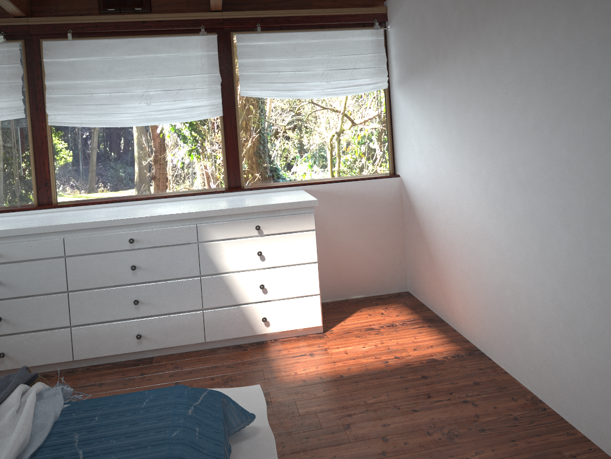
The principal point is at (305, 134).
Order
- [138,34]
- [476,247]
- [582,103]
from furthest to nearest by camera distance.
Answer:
[138,34] → [476,247] → [582,103]

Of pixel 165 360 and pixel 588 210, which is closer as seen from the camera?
pixel 588 210

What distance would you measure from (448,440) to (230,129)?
2513 millimetres

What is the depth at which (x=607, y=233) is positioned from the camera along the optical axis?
6.45ft

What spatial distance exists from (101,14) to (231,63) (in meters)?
1.01

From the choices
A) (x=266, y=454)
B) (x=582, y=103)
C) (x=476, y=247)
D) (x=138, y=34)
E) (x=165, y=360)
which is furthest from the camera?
(x=138, y=34)

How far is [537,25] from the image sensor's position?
229 cm

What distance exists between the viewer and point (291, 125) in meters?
4.06

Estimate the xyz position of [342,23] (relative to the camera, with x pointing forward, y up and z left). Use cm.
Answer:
(408, 87, -29)

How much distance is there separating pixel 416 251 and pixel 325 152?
3.35 ft

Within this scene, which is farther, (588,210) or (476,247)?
(476,247)

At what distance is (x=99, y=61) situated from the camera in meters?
3.73

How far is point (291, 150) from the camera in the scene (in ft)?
13.3

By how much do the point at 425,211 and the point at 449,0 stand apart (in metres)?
1.46

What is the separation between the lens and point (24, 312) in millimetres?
3067

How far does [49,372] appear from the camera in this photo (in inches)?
123

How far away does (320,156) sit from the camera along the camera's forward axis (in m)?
4.11

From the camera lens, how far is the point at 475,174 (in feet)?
9.61

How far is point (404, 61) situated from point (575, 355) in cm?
225

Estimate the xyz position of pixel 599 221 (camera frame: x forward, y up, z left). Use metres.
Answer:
(2.00, -0.33, -1.13)

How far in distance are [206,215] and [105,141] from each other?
1.12 meters

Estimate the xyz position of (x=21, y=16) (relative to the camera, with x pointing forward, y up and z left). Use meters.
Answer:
(3.65, 0.83, 1.99)

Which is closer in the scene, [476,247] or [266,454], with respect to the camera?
[266,454]
